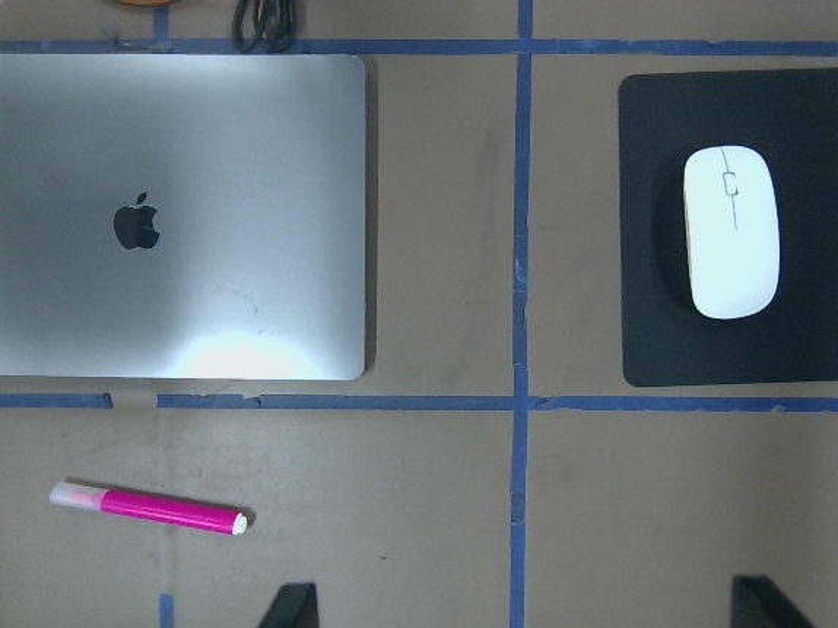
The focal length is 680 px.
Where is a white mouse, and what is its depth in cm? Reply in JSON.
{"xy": [732, 218], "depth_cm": 43.6}
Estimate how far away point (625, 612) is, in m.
0.479
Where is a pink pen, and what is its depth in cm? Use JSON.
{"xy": [135, 504], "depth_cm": 46.6}
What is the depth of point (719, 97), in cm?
45.4
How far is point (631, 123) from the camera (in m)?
0.456
